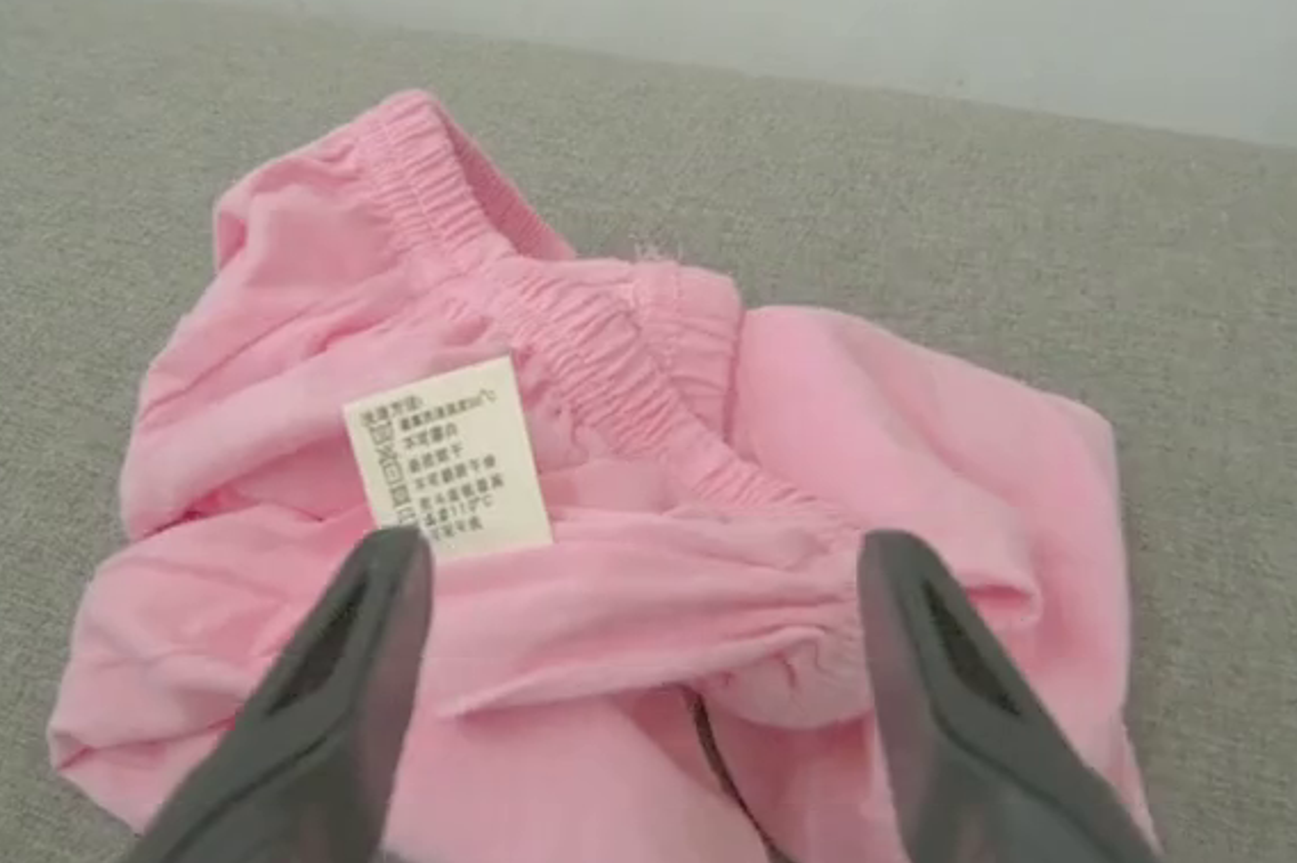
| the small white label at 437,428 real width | 1 in |
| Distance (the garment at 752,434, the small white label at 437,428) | 3 in |
